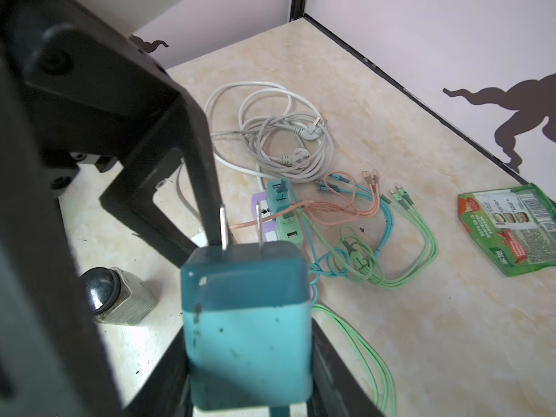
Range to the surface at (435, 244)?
15.3 in
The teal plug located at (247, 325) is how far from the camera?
2.8 in
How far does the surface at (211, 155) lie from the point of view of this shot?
4.1 in
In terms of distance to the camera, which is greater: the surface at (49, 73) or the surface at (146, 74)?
the surface at (146, 74)
